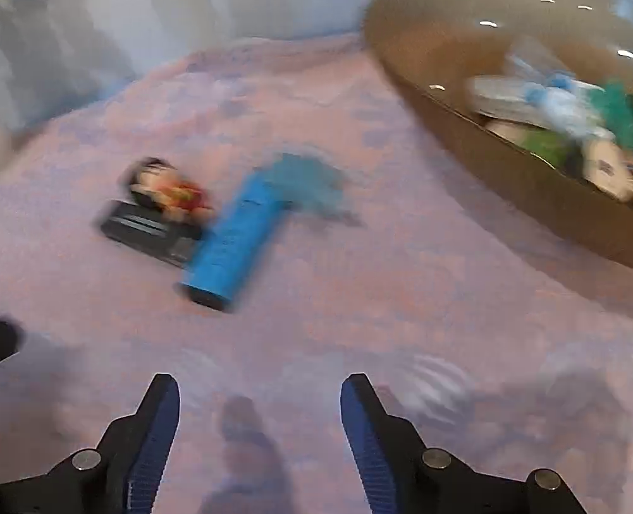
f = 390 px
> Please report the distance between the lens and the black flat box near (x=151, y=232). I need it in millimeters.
194 millimeters or so.
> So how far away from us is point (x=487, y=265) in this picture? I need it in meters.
About 0.15 meters from the camera.
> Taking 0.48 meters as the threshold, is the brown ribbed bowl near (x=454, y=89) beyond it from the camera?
no
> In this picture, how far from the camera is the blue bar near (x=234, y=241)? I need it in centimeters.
Its depth is about 18 centimeters.
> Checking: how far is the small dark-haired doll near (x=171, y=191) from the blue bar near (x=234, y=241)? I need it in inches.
The distance is about 2 inches.
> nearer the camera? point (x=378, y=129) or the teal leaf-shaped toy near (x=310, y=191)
The teal leaf-shaped toy near (x=310, y=191), it seems.
